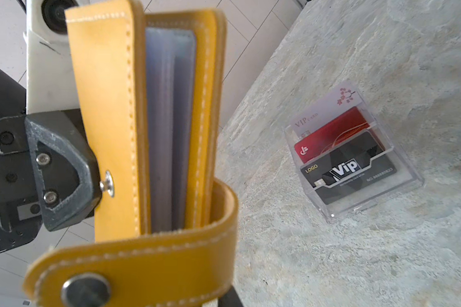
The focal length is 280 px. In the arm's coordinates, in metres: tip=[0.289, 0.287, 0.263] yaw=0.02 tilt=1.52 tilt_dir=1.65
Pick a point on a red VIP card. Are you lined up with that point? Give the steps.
Red VIP card: at (350, 122)
Going straight down, the gripper lands: below the picture
Error right in the picture ≈ 0.083 m
Error up in the picture ≈ 0.234 m
Picture right, in the arm's axes = (cos(yaw), sin(yaw)) = (cos(0.02), sin(0.02)) = (1.000, 0.020)
Picture up, in the arm's axes = (-sin(yaw), cos(yaw)) = (-0.020, 1.000)
Move = error right * picture right + error up * picture up = 0.083 * (1.000, 0.020) + 0.234 * (-0.020, 1.000) = (0.078, 0.236) m
New position = tip + move = (0.289, 0.287) + (0.078, 0.236) = (0.367, 0.523) m
Length of the move = sqrt(0.078^2 + 0.236^2) = 0.249 m
Lined up (within 0.02 m)? 0.249 >= 0.02, so no
